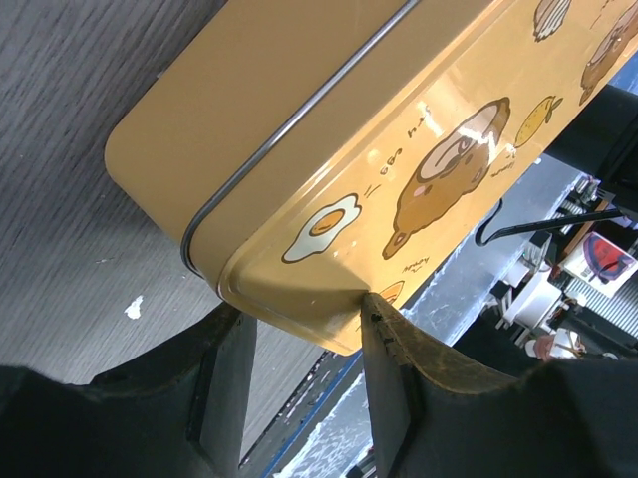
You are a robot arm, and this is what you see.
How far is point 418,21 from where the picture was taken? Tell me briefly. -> Approximately 8.9 cm.
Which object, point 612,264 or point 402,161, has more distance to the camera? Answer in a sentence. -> Point 612,264 is farther.
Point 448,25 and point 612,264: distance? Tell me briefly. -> Straight line: 261.2 cm.
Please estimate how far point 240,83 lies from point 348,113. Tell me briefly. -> About 2.6 cm, straight-line.
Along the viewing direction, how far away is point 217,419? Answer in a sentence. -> I'd estimate 8.7 cm.
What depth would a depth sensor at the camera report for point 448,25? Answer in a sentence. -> The camera is 8.8 cm from point 448,25.
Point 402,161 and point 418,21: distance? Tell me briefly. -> Roughly 3.1 cm.
